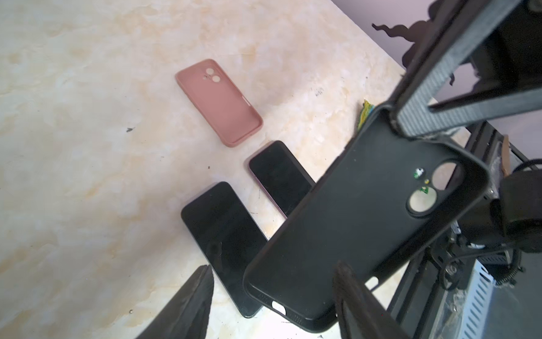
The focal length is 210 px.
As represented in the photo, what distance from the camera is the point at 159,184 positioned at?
0.271 metres

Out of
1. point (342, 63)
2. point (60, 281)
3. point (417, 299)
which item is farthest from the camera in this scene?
point (342, 63)

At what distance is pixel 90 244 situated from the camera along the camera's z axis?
232mm

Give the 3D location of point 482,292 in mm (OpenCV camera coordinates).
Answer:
(332, 181, 331)

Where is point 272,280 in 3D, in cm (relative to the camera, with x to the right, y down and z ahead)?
(0.1, 6.9, 14.0)

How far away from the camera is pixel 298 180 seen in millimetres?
313

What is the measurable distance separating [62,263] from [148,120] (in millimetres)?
180

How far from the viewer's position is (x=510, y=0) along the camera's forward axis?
0.078m

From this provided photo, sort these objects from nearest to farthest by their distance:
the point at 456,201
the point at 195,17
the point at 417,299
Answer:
the point at 456,201
the point at 417,299
the point at 195,17

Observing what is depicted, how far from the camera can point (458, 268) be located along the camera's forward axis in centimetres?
32.4

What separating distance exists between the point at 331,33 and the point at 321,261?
1.663 ft

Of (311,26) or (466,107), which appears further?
(311,26)

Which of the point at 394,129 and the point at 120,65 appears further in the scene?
the point at 120,65

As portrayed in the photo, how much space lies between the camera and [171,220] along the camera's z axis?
10.27 inches

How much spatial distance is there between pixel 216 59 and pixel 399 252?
37.6cm

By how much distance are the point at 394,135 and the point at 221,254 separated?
0.226 m

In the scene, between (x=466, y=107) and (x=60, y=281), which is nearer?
(x=466, y=107)

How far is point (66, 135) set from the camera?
0.862 ft

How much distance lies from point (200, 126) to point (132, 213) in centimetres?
13.9

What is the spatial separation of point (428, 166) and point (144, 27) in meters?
0.452

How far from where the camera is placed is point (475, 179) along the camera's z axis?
112 mm

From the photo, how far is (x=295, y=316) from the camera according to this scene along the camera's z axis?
15.2 cm

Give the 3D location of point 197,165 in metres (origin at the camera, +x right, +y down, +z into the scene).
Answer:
(-0.104, -0.006, 0.291)
